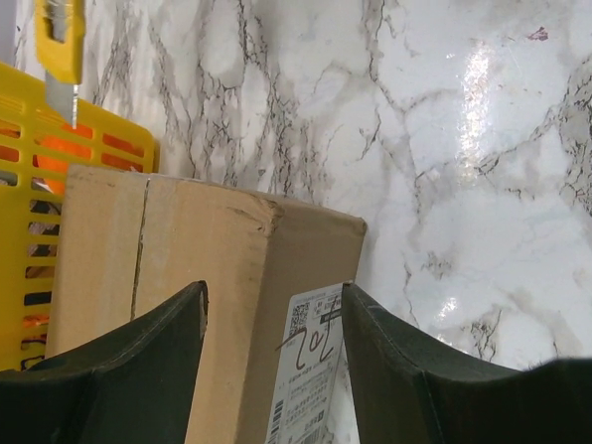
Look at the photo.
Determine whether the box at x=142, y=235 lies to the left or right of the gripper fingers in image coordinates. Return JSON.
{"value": "left"}
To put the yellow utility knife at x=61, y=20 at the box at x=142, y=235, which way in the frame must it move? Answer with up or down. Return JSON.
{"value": "down"}
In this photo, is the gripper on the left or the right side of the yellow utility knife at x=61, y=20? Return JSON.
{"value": "right"}
